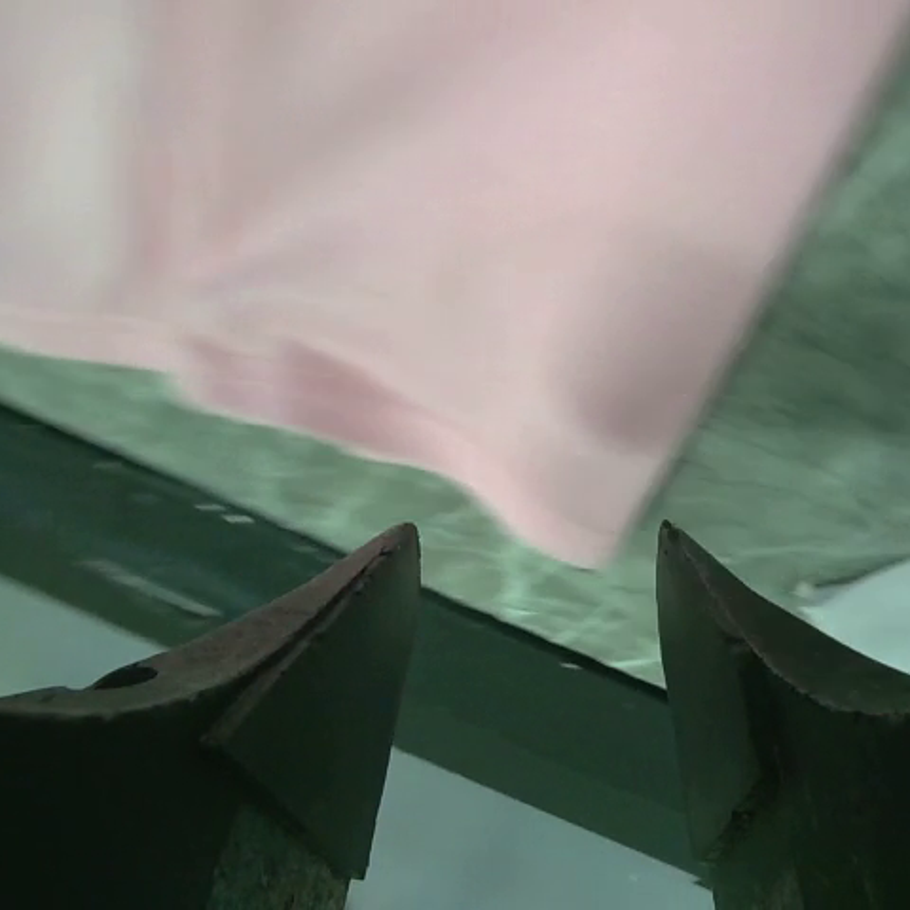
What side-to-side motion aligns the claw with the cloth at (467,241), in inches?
0.7in left
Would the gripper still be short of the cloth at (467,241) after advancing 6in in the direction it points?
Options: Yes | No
No
